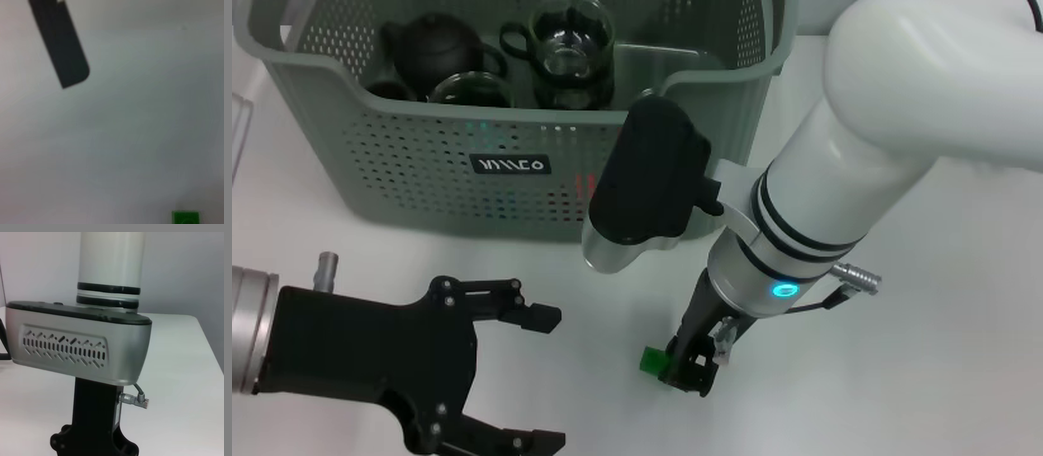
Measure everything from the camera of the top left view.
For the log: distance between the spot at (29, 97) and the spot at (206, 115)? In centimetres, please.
14.4cm.

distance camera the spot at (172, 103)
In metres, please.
0.226m.

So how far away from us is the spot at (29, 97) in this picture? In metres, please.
0.234m.

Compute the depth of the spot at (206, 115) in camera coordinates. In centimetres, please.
22.2cm.

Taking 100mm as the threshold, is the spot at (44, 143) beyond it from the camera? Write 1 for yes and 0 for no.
1

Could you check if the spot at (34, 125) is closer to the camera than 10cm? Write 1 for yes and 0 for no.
0

